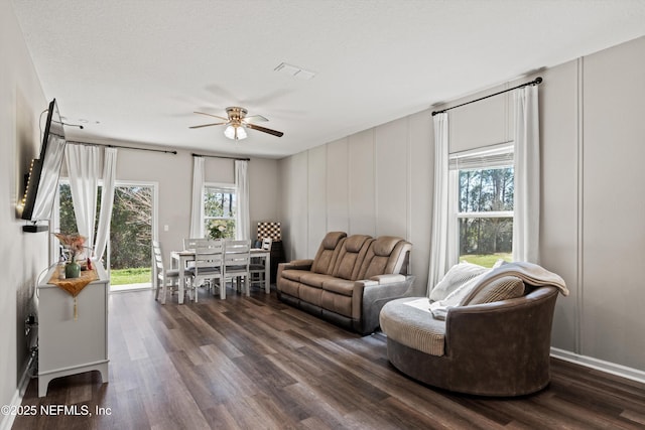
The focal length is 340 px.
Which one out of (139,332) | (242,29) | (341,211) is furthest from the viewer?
(341,211)

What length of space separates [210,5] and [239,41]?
47 centimetres

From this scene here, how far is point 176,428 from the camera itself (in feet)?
6.81

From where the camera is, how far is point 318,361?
10.2 ft

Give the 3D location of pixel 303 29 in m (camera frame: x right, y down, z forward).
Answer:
(-0.14, -1.41, 2.57)

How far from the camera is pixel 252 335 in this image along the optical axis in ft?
12.5

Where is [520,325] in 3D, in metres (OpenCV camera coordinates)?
(1.42, 0.79, 2.42)

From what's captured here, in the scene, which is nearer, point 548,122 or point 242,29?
point 242,29

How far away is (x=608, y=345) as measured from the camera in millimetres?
2828

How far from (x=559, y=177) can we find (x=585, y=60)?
1034mm

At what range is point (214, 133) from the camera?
555 cm

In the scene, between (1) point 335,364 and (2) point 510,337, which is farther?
(1) point 335,364

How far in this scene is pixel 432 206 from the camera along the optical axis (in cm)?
428

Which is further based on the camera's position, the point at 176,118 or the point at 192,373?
the point at 176,118

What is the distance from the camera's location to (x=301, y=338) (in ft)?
12.1

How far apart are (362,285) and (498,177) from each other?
6.32 ft

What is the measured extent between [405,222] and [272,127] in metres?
2.51

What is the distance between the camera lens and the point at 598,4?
7.48 feet

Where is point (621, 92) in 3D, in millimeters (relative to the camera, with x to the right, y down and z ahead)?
(2467, -1015, 2797)

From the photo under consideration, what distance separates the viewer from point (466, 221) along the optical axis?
13.3 feet

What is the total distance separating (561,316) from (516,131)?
181cm

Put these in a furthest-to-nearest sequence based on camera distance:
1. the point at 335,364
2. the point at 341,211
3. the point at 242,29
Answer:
the point at 341,211 > the point at 335,364 > the point at 242,29

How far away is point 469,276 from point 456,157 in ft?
4.93
